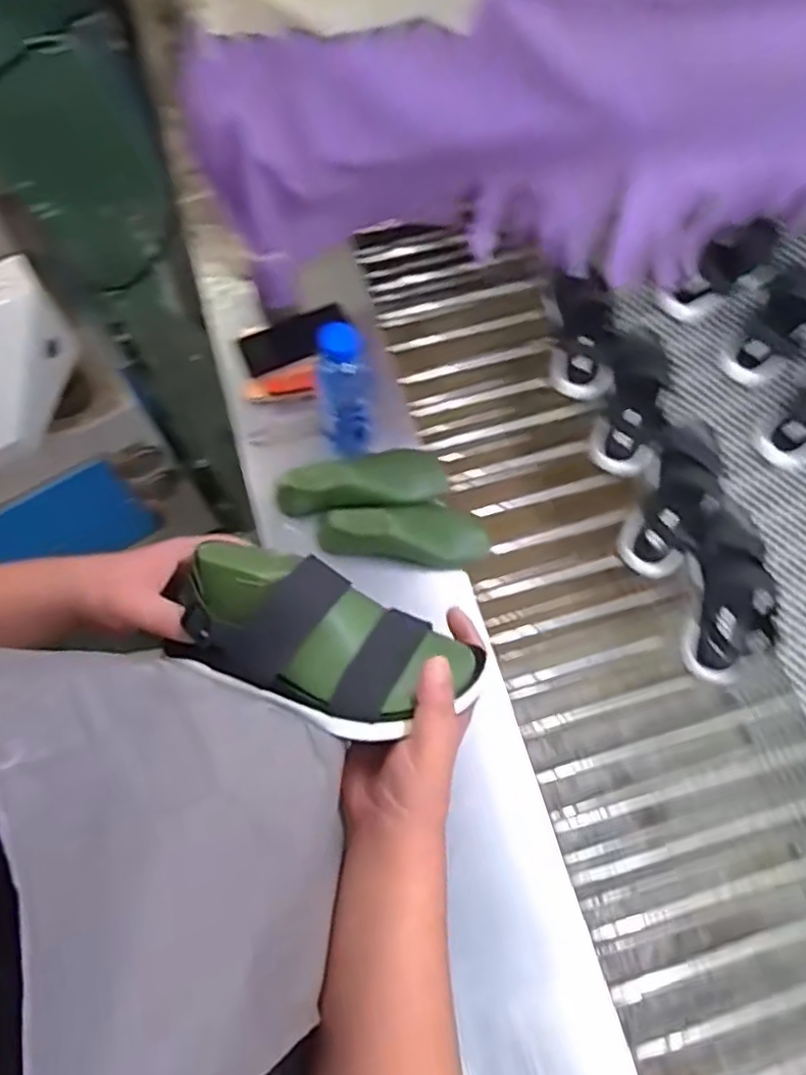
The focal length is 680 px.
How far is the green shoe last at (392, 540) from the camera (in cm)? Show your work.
Edges: (316, 535), (487, 535)
Physical span ≈ 21.2 cm
Span in the image = 487 − 316 = 171 px
Depth = focal length × physical span ÷ span in the image = 680 × 21.2 ÷ 171 = 84.3 cm
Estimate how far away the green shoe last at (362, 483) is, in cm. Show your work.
Edges: (276, 493), (443, 472)
Physical span ≈ 21.7 cm
Span in the image = √((443 − 276)² + (493 − 472)²) = 168 px
Depth = focal length × physical span ÷ span in the image = 680 × 21.7 ÷ 168 = 87.8 cm
